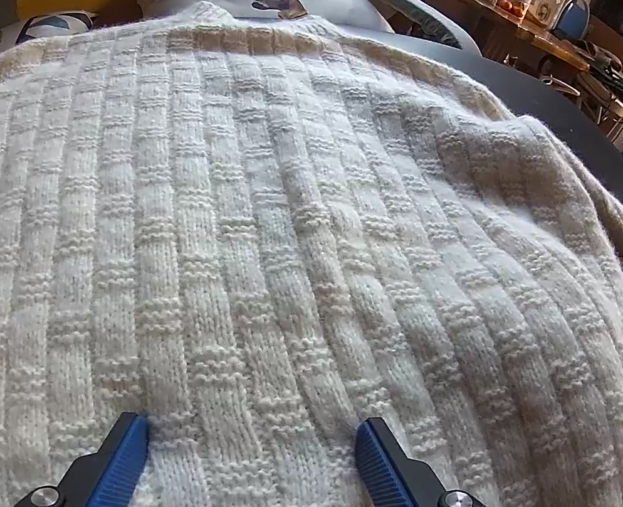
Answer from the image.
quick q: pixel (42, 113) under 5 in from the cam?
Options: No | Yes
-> No
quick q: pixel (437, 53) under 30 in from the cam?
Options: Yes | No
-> Yes
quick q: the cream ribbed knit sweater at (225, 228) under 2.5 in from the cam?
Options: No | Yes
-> No
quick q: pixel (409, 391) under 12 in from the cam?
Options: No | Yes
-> Yes
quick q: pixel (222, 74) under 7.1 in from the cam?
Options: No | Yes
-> No
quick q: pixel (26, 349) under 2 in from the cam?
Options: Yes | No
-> No
